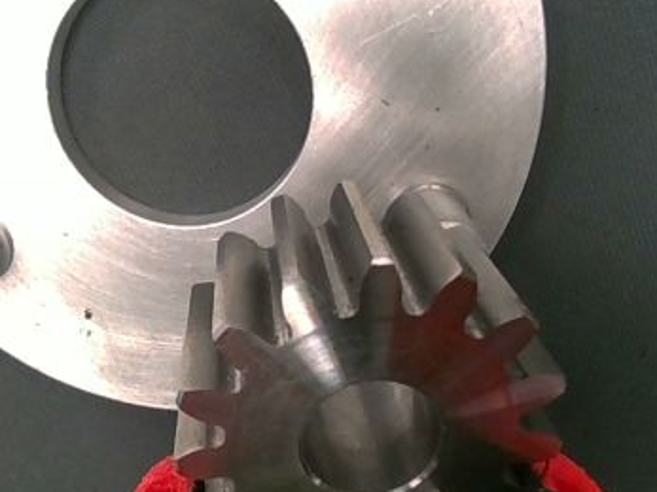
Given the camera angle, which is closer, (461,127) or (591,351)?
(461,127)

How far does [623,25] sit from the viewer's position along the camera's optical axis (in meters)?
0.14

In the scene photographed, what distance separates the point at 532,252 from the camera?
15.6 centimetres

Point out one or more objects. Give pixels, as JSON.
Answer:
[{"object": "pin", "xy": [434, 210]}]

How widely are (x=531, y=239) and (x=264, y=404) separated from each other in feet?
0.32

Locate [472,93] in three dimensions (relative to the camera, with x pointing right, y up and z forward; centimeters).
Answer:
(2.6, 2.8, 13.8)

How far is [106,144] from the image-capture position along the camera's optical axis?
0.15 metres

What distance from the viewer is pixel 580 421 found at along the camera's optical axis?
0.558 feet

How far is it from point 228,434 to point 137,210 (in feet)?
0.27

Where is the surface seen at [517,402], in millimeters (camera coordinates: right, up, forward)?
(20, -16, 76)

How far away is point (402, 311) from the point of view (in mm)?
73

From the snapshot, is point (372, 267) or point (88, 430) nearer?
point (372, 267)

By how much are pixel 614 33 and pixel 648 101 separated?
1.5cm

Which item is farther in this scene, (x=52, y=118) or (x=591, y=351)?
(x=591, y=351)

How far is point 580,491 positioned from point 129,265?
9.9 cm

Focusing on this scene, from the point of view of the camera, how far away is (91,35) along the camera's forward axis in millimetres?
140

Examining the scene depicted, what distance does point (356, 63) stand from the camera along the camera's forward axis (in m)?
0.14

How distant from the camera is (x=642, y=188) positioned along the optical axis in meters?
0.15
